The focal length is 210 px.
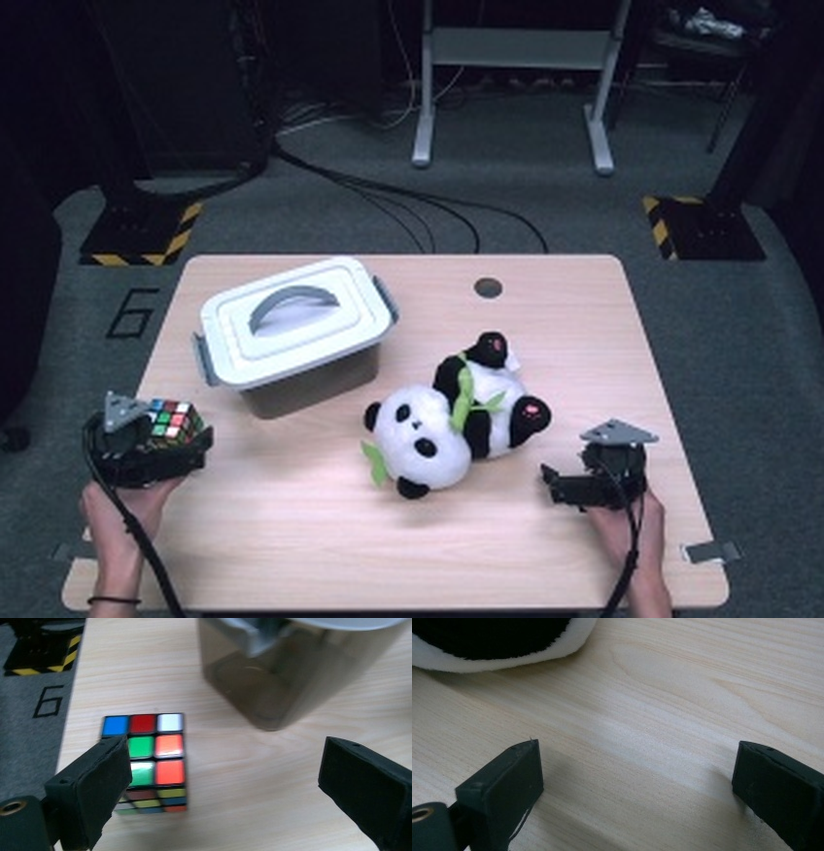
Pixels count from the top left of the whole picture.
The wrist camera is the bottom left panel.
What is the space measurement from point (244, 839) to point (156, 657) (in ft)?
0.771

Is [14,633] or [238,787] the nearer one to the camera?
[238,787]

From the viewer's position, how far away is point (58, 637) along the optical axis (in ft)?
4.390

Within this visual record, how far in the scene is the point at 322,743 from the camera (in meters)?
0.210

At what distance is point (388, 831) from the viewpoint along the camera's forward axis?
6.3cm

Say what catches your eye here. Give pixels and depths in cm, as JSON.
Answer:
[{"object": "cube", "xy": [150, 761], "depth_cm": 13.2}]

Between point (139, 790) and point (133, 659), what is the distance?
20.3 centimetres

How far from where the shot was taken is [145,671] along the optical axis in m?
0.260

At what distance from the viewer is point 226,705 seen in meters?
0.234

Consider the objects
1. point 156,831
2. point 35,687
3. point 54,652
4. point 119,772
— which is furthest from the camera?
point 54,652

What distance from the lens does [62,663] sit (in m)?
1.204

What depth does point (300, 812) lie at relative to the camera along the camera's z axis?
172 mm

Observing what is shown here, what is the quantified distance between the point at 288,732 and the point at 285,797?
0.226ft

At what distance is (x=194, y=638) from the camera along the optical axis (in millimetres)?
301

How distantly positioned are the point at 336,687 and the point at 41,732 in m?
1.151

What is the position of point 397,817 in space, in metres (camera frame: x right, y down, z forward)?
(0.055, 0.024, 0.060)

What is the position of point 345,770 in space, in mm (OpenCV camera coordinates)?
(53, 13, 80)

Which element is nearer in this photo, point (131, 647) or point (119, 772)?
point (119, 772)
